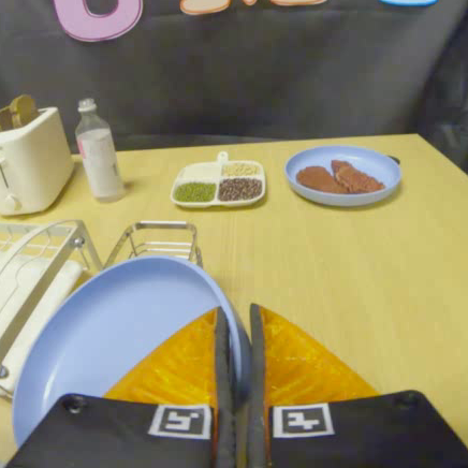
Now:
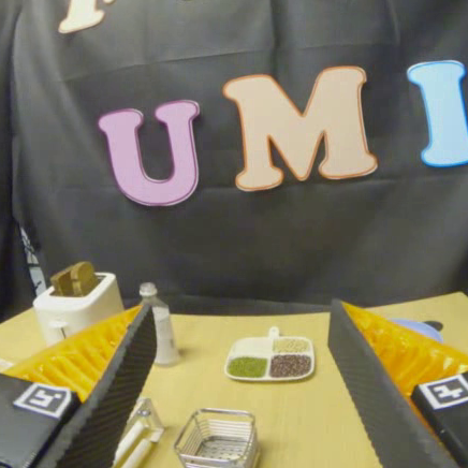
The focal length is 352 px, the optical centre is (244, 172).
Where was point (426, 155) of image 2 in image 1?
out of view
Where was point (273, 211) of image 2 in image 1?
[220, 38]
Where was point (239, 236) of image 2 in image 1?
[185, 68]
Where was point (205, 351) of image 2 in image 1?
[152, 182]
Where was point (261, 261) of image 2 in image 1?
[208, 92]
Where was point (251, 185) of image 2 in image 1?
[197, 8]
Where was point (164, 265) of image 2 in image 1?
[111, 105]
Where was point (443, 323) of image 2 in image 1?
[399, 159]
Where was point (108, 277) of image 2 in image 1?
[50, 110]
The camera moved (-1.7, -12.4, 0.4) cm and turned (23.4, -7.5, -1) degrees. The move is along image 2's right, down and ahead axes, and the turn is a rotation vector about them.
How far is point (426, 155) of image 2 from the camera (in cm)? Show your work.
In image 1: out of view, so can't triangulate
Depth by eye: about 75.2 cm
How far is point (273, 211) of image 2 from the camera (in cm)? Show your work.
In image 1: (220, 38)
Lens distortion: too large to triangulate
Depth by eye: about 83.5 cm
